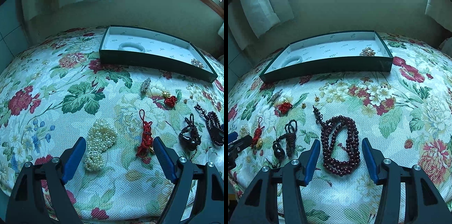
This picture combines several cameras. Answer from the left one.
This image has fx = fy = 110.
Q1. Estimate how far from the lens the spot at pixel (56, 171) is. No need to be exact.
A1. About 60 millimetres from the camera.

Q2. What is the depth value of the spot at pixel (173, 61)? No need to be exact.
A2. It's roughly 180 millimetres from the lens.

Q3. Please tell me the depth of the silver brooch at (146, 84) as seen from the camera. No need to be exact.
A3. 171 millimetres.

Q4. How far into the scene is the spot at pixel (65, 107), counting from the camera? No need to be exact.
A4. The depth is 158 millimetres.

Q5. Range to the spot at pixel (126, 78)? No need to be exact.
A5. It's roughly 189 millimetres from the lens.

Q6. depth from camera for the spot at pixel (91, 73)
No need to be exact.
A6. 196 millimetres from the camera.

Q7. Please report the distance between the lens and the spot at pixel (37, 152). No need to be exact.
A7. 121 millimetres or so.

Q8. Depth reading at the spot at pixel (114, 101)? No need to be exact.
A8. 164 millimetres, roughly.

